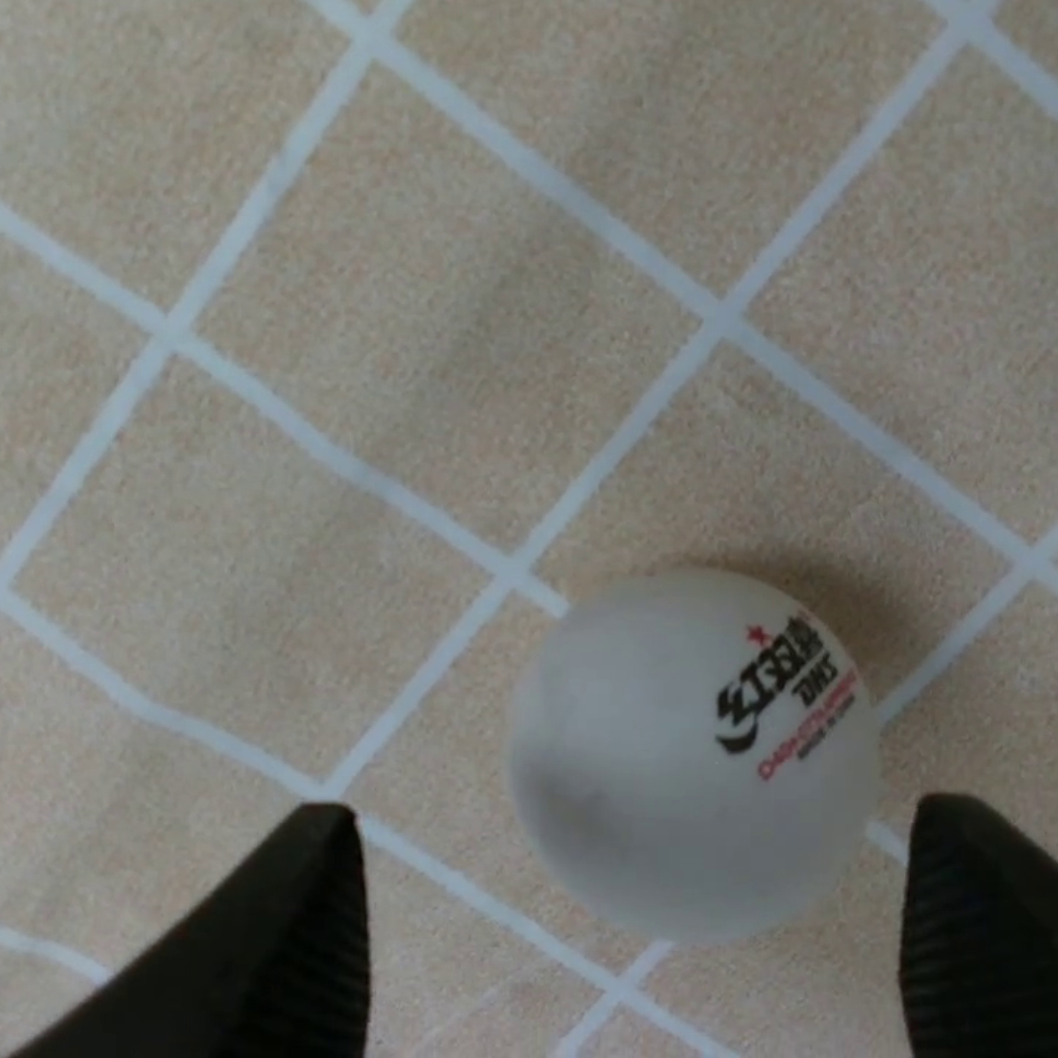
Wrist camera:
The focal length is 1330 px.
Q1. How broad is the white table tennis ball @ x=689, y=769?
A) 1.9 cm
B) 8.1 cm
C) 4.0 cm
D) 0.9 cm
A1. C) 4.0 cm

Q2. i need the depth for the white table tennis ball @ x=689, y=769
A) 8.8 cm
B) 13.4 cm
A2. B) 13.4 cm

